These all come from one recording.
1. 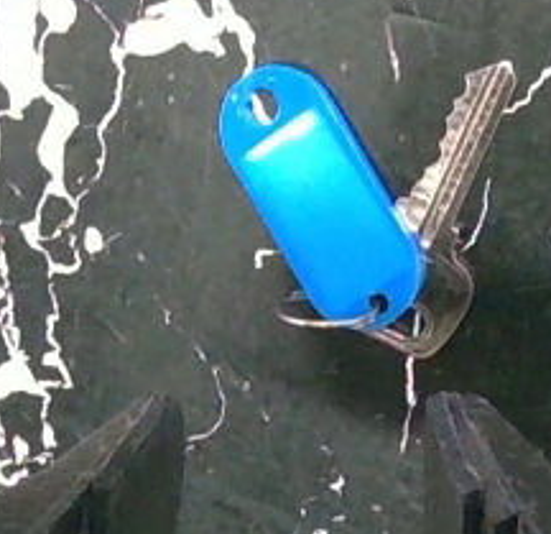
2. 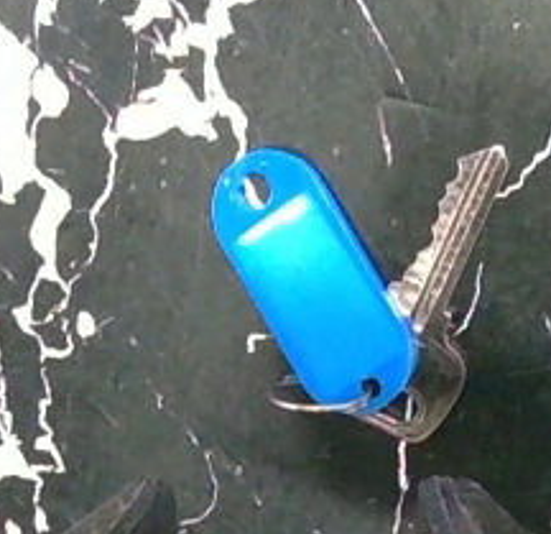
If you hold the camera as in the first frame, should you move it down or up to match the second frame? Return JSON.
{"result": "up"}

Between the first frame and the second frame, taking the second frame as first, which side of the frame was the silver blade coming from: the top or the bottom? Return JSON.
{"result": "the bottom"}

